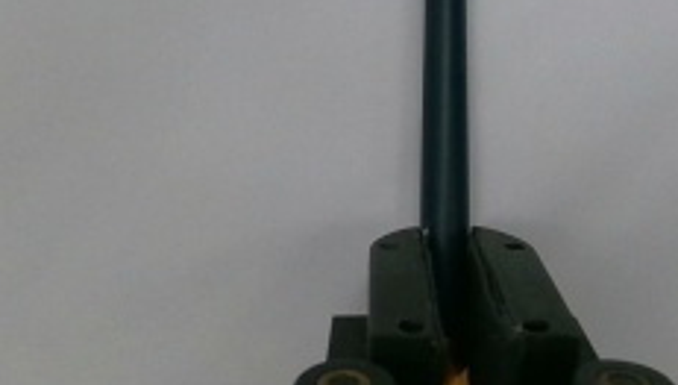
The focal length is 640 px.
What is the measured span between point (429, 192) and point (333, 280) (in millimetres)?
23

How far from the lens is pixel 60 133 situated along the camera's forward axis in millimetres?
117

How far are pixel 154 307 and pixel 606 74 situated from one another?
0.290ft

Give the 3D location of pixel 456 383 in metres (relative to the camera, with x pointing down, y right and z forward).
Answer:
(0.028, 0.017, 0.089)

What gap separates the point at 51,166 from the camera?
0.117 metres

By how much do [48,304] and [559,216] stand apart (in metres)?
0.091

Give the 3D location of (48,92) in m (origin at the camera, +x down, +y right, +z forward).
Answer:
(-0.017, -0.051, 0.118)

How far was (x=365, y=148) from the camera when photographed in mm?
112

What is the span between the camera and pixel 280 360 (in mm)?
111

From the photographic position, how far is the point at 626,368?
0.225 feet

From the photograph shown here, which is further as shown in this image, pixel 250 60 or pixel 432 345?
pixel 250 60

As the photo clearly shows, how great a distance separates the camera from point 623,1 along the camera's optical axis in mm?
109

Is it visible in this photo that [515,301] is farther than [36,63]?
No

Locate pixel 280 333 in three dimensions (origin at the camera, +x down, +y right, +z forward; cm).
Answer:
(2.5, -1.0, 11.1)

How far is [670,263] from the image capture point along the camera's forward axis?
10.5 cm

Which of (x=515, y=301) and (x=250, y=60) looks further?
(x=250, y=60)

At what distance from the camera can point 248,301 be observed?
112mm

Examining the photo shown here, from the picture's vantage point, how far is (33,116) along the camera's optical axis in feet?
0.386

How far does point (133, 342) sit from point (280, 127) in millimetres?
46

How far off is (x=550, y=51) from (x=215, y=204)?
0.064 m
